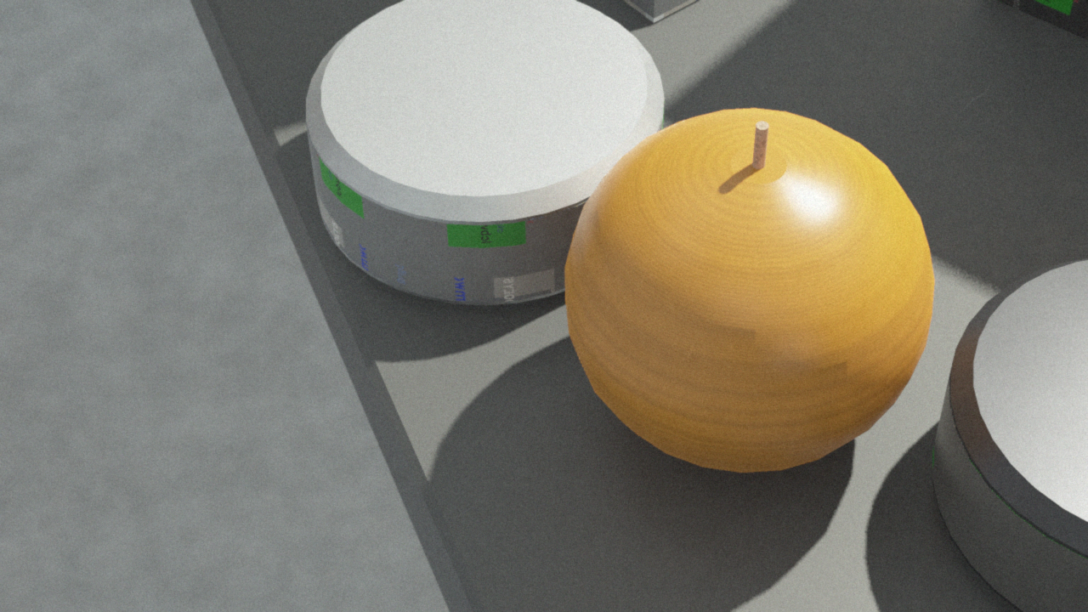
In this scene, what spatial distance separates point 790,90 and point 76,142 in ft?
4.850

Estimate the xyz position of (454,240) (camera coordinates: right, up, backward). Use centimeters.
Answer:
(-2.0, 1.5, -41.2)

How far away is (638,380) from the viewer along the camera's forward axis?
1.187ft

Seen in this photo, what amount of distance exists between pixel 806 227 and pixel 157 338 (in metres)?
1.379

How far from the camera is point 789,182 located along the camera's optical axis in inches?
14.04

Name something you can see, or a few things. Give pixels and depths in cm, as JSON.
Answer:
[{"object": "can", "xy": [473, 140], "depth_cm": 41.9}]

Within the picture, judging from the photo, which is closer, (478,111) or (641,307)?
(641,307)

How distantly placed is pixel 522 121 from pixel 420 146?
0.081 ft

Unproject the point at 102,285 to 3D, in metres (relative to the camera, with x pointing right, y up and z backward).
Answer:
(-0.413, 0.019, -1.718)

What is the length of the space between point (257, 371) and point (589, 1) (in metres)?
1.170

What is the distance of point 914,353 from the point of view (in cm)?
36.7

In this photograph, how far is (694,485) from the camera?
39.5 centimetres

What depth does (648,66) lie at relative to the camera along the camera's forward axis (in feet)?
1.437

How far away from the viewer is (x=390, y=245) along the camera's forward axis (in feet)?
1.378

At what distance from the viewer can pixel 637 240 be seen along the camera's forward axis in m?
0.358

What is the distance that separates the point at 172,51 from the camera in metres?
1.954

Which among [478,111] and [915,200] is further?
[915,200]

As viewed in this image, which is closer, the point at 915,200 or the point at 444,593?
the point at 444,593
